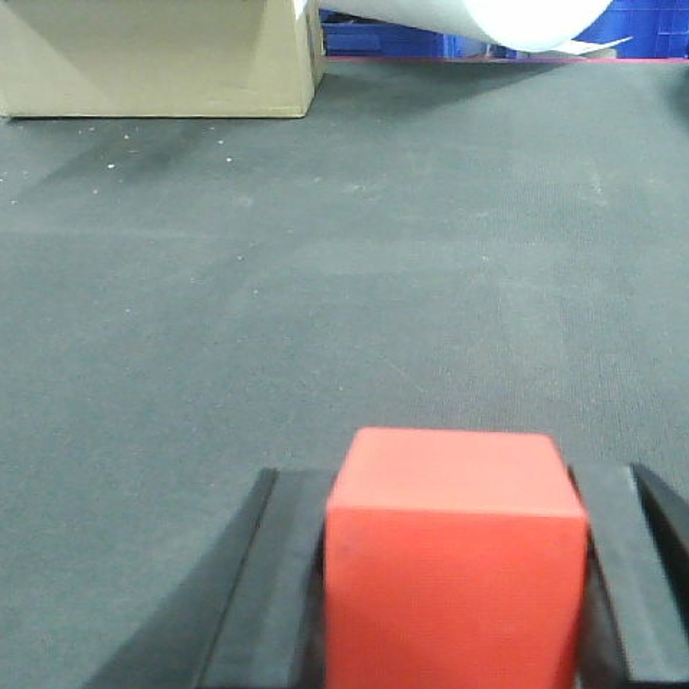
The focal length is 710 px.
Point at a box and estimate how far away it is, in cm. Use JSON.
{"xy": [72, 58], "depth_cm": 96.9}
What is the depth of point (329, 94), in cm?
110.0
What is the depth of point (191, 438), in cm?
47.0
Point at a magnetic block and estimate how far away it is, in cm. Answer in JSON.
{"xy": [458, 530], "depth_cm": 8.8}
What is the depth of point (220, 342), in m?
0.563
